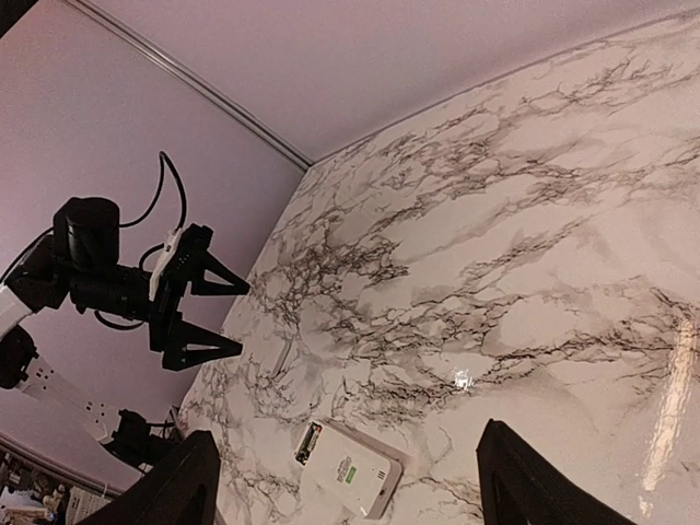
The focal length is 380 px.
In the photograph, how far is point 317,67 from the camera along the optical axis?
0.678 meters

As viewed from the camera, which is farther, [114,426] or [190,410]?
[190,410]

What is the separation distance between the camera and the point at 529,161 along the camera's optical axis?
13.51 inches

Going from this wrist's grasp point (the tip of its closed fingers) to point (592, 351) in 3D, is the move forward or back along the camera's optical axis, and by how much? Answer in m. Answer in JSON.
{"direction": "forward", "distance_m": 0.111}

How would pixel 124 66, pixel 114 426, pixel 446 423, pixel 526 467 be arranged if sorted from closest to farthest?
pixel 526 467 < pixel 446 423 < pixel 114 426 < pixel 124 66

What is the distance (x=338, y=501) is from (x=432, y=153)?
0.446m

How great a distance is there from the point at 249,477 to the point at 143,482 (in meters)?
0.431

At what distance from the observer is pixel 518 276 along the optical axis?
0.288m

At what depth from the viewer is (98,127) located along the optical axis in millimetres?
749

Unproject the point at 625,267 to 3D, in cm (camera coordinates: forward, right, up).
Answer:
(21.2, 19.8, -0.5)

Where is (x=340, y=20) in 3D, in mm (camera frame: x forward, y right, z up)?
(546, -1, 402)

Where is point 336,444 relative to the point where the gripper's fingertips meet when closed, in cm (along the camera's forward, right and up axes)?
(22.6, -0.7, -11.9)

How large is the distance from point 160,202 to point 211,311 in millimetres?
291

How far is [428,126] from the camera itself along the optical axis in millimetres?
564

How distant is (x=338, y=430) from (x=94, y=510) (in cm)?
106.3

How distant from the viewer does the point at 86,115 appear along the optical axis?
0.731m

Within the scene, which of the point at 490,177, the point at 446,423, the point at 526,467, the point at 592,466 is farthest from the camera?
the point at 490,177

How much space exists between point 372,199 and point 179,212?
521 millimetres

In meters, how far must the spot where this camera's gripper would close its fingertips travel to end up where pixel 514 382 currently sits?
0.193

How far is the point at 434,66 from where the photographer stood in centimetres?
55.1

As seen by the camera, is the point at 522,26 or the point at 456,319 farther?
the point at 522,26

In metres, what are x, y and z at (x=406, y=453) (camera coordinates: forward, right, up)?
(0.277, 0.053, -0.157)

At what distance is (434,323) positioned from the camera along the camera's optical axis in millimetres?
337

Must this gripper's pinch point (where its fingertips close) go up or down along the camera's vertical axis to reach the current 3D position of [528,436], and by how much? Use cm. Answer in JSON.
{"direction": "down", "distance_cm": 6.5}

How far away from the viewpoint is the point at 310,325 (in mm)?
513

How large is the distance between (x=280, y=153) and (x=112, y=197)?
46.5cm
